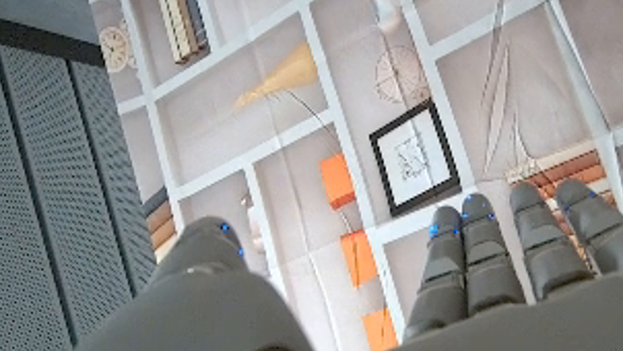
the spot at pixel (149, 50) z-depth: 0.849 m.
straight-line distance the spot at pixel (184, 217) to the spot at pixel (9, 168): 0.908 m.
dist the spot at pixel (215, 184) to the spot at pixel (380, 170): 0.275 m.
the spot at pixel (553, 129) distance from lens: 0.468 m.
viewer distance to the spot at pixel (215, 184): 0.746 m.
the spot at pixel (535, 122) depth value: 0.479 m.
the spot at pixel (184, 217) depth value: 0.776 m.
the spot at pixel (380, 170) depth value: 0.587 m.
